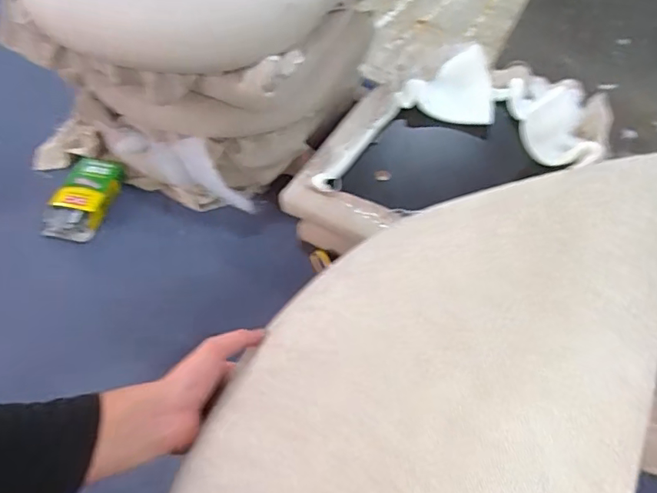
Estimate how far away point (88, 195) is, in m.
0.88
